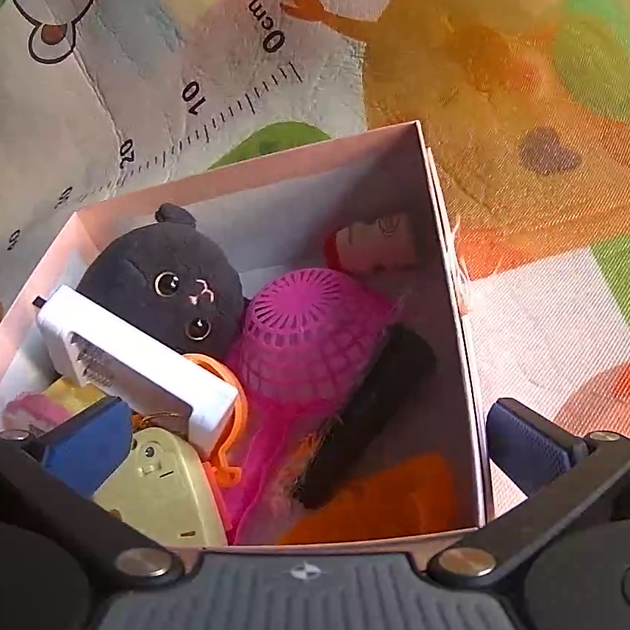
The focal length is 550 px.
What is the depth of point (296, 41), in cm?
38.8
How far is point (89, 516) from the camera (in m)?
0.06
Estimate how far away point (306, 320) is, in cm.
21.6
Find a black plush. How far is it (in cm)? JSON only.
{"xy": [160, 277], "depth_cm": 21.5}
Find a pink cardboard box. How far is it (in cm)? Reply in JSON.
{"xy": [270, 211], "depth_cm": 27.1}
